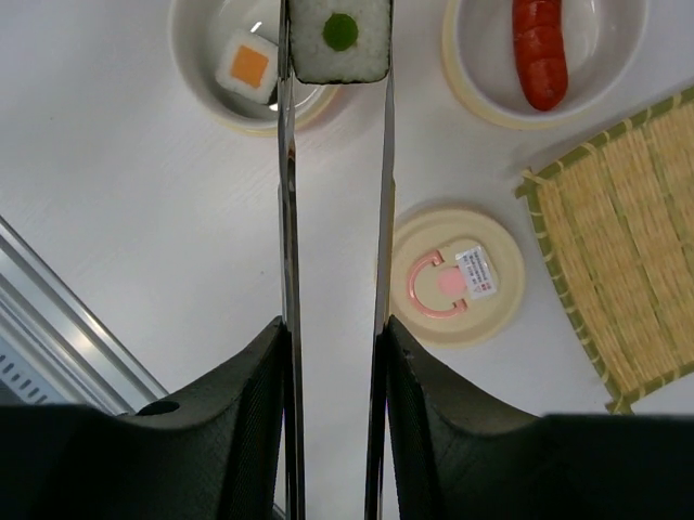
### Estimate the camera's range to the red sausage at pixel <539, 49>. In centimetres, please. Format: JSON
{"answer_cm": 25.3}

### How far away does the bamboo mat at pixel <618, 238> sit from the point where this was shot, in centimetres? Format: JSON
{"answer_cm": 31.9}

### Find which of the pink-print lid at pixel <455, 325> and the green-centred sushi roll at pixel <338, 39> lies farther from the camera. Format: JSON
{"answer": "pink-print lid"}

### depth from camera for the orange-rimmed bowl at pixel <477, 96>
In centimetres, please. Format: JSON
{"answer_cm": 25.6}

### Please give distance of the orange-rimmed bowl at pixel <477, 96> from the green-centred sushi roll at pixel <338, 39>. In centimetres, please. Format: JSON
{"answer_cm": 12.0}

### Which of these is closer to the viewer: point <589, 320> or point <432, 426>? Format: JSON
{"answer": "point <432, 426>"}

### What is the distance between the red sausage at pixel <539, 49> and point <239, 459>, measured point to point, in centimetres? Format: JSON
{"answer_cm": 27.8}

